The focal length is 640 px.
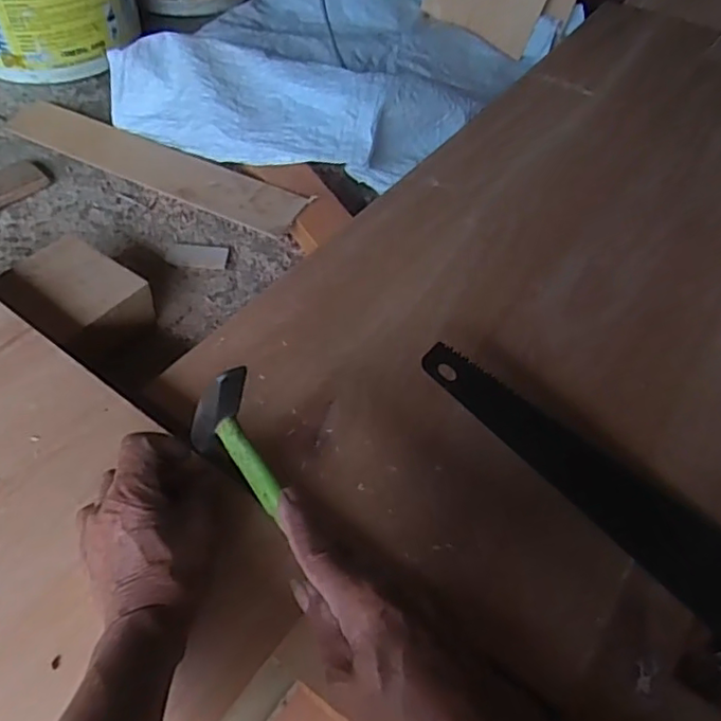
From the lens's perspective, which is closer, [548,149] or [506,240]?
[506,240]

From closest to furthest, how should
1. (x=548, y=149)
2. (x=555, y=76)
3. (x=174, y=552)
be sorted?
(x=174, y=552)
(x=548, y=149)
(x=555, y=76)

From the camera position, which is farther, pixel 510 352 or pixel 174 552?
pixel 510 352

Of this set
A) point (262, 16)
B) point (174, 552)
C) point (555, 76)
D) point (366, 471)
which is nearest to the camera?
point (174, 552)

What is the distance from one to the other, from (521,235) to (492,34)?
556mm

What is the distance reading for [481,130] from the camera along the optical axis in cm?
87.0

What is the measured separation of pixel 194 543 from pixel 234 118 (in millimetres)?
569

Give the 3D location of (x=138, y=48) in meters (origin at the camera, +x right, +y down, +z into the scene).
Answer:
(-0.279, -0.393, 0.796)

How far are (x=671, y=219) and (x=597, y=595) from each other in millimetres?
486

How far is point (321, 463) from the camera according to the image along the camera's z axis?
1.808ft

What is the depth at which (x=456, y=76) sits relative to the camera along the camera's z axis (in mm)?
1047

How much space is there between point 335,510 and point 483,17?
963 millimetres

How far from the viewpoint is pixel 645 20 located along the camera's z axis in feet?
3.466

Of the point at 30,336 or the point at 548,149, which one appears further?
the point at 548,149

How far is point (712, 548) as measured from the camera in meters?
0.544

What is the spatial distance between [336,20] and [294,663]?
1.056 m

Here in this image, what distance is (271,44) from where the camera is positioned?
38.38 inches

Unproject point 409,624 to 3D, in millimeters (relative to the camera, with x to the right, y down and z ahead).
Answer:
(25, 136, 332)

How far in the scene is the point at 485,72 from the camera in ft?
3.523

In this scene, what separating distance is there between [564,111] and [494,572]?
26.90 inches

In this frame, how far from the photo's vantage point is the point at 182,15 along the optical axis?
107.8 centimetres

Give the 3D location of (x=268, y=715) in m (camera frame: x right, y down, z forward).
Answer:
(-0.058, 0.223, 0.407)

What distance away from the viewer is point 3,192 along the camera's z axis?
2.531 feet
